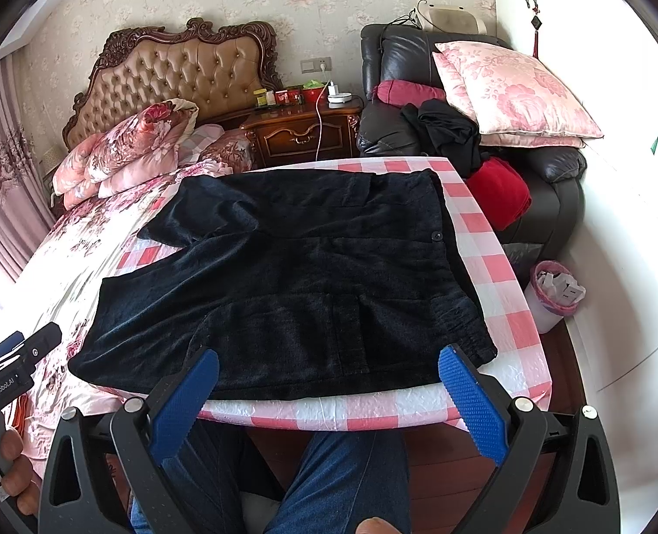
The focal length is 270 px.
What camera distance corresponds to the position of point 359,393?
278mm

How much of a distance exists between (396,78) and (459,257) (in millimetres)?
1078

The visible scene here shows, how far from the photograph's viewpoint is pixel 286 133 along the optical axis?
1188 millimetres

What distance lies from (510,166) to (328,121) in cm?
83.2

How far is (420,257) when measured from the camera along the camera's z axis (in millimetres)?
391

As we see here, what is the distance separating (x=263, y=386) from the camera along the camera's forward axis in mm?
299

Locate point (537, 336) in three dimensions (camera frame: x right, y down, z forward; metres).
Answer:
(0.294, 0.096, 0.286)

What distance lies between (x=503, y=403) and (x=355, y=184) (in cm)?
53.3

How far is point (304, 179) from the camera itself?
59.5cm

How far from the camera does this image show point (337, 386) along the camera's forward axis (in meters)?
0.29

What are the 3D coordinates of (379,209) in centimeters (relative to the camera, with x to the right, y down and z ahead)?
(9.3, -10.7, 48.7)

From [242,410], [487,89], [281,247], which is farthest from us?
[487,89]

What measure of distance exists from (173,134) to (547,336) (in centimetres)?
210.1

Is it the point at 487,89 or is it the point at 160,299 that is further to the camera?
the point at 487,89

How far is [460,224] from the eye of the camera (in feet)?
1.47

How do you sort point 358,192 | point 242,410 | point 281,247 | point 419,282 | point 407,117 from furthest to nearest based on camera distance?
point 407,117
point 358,192
point 281,247
point 419,282
point 242,410

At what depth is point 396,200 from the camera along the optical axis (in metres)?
0.49

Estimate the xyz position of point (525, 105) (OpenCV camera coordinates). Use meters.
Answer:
(0.633, -0.533, 0.578)

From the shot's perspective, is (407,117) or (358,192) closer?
(358,192)

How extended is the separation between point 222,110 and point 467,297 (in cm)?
176.3

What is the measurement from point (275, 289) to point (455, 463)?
2.666 feet

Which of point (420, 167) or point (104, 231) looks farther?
point (104, 231)

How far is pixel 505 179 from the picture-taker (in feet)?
2.11
